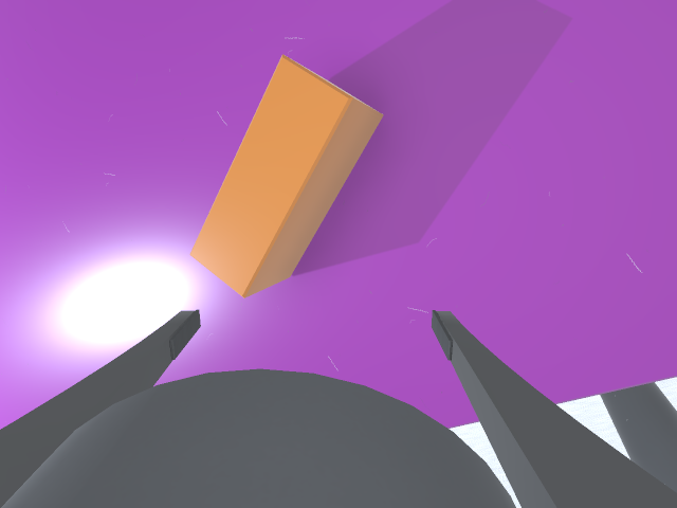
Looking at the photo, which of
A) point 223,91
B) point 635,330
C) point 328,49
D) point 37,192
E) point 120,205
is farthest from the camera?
point 37,192

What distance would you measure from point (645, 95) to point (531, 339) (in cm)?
14.7

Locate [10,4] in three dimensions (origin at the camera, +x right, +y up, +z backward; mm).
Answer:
(-292, 222, -367)

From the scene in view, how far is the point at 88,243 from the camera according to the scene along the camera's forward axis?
38.1 cm

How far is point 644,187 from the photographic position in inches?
8.75

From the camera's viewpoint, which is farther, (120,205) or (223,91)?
(120,205)

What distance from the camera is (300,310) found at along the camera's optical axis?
0.311 metres

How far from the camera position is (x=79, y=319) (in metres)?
0.402

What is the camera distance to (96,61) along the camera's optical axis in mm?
343

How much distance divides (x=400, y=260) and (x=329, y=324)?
0.073 metres

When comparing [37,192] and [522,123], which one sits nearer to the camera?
[522,123]

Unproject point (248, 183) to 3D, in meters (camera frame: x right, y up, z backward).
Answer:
(-0.052, 0.040, -0.237)

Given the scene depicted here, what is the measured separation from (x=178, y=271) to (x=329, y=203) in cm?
15.4

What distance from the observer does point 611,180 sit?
0.745 feet

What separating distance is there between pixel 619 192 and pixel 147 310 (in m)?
0.364

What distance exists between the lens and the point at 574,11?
22.1 cm

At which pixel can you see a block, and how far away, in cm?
(282, 179), 22.9 cm

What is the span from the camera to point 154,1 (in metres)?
0.313
